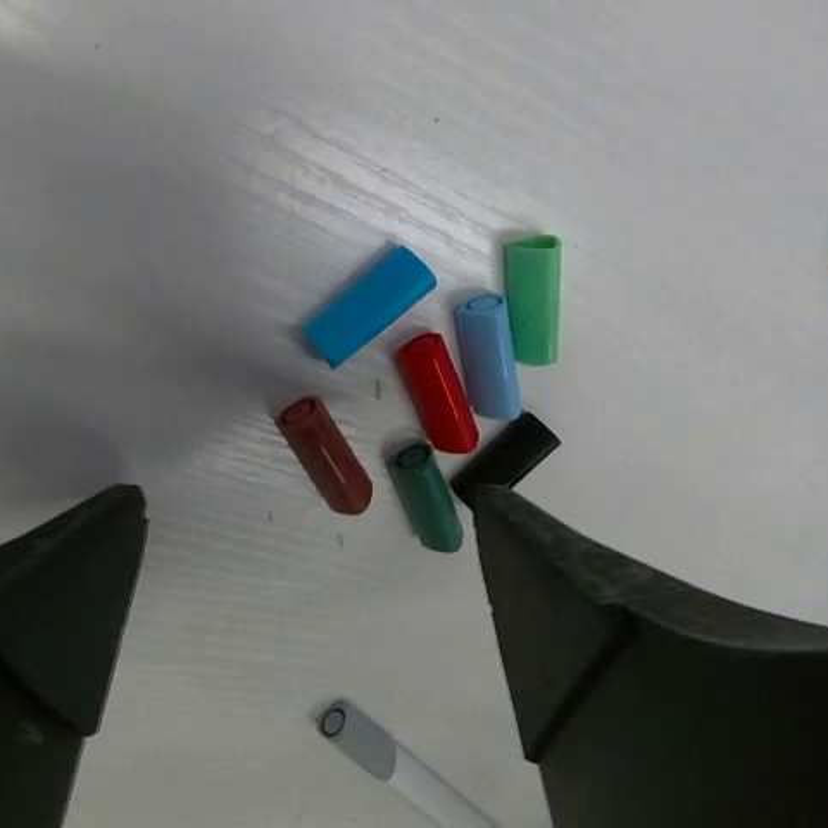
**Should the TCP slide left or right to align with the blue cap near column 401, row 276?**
Right.

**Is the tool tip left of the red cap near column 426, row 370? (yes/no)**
Yes.

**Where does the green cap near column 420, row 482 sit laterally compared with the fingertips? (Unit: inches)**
Right: 1.1 inches.

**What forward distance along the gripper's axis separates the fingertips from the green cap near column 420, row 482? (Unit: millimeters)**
15 millimeters.

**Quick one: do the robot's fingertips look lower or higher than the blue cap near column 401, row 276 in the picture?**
Lower.

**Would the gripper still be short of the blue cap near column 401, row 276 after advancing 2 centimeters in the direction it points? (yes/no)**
Yes.

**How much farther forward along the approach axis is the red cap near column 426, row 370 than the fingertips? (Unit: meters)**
0.029 meters.

